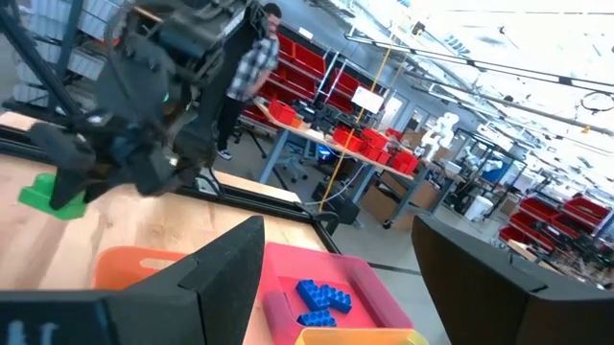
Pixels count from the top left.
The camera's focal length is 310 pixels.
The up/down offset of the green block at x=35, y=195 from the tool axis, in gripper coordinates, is 9.8 cm down.
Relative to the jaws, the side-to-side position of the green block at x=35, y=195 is 33.8 cm to the left.
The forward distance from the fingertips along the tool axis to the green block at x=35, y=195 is 23.9 cm.
